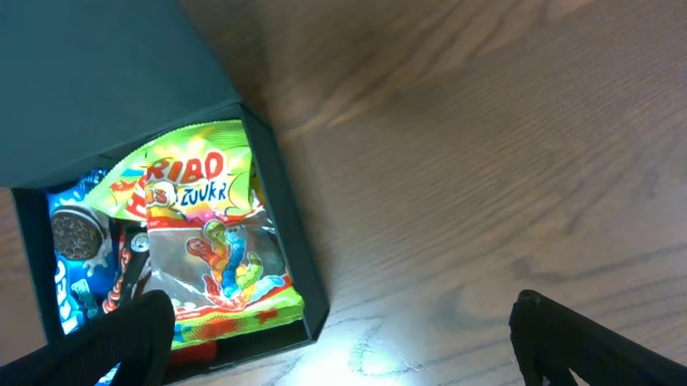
Guess how far the spot at pixel x=647, y=317 is from the lens. Measure in meters. Format: JSON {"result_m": 0.289}
Tell me how far into the scene the spot at pixel x=253, y=218 sits, measured from the camera. Measure in meters. Format: JSON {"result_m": 0.257}
Any idea how far the spot at pixel x=253, y=218 is from the spot at pixel x=662, y=327 (meters)? Format: JSON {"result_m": 0.346}
Would you say the spot at pixel x=55, y=196 sits under 0.4 meters away from the camera? Format: JSON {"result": true}
